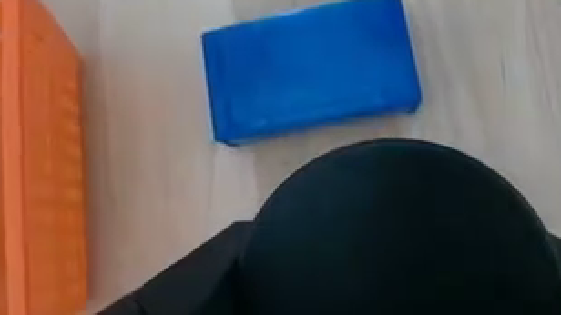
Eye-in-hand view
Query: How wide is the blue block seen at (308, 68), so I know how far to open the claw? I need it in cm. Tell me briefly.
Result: About 3.3 centimeters.
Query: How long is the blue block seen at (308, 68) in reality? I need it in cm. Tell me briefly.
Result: Around 5.9 centimeters, longest side.
